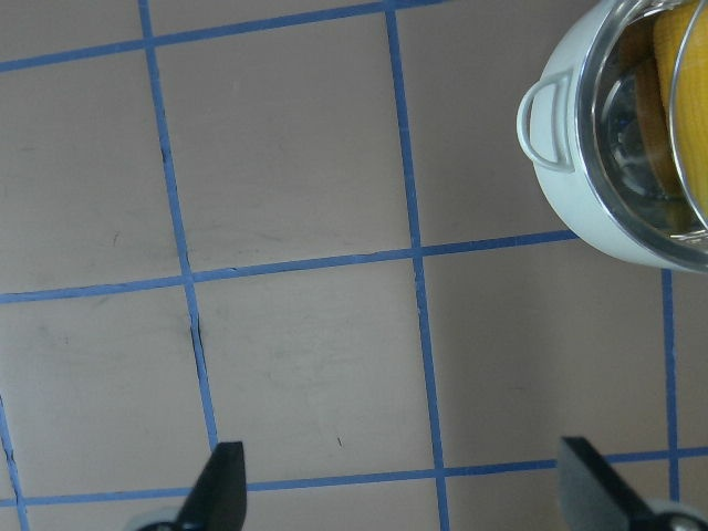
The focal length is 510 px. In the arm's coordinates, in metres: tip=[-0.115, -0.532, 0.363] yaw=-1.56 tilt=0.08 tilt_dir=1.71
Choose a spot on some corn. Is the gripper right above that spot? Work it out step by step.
Corn: pixel (672, 22)
Spot straight below the gripper: (397, 282)
Offset right in the image ≈ 0.213 m
Offset up in the image ≈ 0.216 m
Image right, in the arm's axes = (cos(yaw), sin(yaw)) = (cos(-1.56), sin(-1.56)) = (0.011, -1.000)
Image up, in the arm's axes = (-sin(yaw), cos(yaw)) = (1.000, 0.011)
Move = offset right × image right + offset up × image up = 0.213 × (0.011, -1.000) + 0.216 × (1.000, 0.011) = (0.218, -0.211) m
New position = tip + move = (-0.115, -0.532) + (0.218, -0.211) = (0.103, -0.743) m
Length of the move = √(0.218² + (-0.211)²) = 0.303 m
Lined up (within 0.02 m)? 0.303 ≥ 0.02, so no
